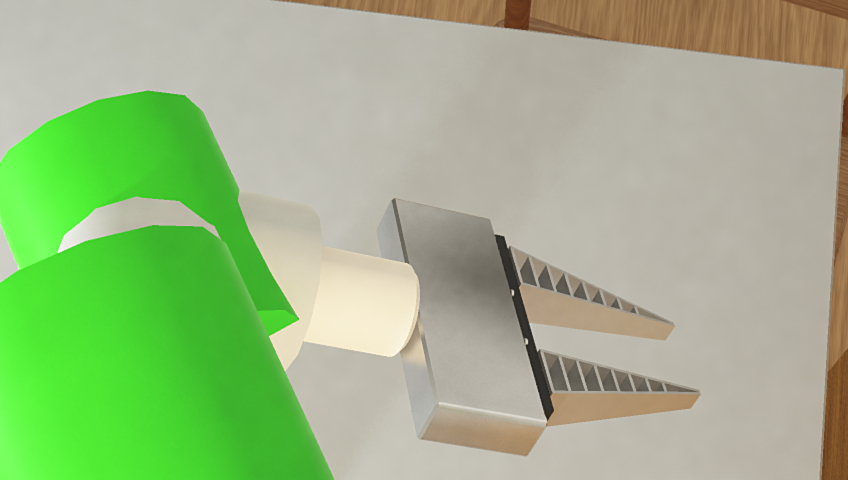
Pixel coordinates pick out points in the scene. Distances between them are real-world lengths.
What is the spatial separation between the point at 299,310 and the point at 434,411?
7.4 centimetres

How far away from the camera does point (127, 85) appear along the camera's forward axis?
125.3 cm

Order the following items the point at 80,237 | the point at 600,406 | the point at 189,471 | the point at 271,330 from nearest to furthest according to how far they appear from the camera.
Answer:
the point at 189,471 < the point at 80,237 < the point at 271,330 < the point at 600,406

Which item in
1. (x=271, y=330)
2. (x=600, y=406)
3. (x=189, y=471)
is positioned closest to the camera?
(x=189, y=471)

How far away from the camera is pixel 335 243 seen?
120.5 cm

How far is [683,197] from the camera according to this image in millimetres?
1214

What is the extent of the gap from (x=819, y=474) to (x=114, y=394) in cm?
76.7

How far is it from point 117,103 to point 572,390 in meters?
0.252

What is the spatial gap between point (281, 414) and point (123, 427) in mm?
52

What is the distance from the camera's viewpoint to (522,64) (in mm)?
1255

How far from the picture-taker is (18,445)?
0.487 m

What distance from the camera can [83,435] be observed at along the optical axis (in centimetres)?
47.8

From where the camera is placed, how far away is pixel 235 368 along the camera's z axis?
0.501 metres

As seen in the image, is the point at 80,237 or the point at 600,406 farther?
the point at 600,406

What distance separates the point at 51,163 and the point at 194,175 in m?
0.060

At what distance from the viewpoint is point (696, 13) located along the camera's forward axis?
2317mm

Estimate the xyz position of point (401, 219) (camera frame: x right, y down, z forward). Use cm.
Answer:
(-1.1, -1.0, 78.8)

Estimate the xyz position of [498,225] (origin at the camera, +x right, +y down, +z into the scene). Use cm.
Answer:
(5.7, -1.1, 120.8)

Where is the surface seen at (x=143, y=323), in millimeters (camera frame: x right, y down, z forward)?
(-87, 26, 493)

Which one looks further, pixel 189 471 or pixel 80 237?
pixel 80 237

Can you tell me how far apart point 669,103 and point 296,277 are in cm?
61.3

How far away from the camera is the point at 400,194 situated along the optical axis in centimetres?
121.8

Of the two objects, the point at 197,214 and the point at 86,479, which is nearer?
the point at 86,479
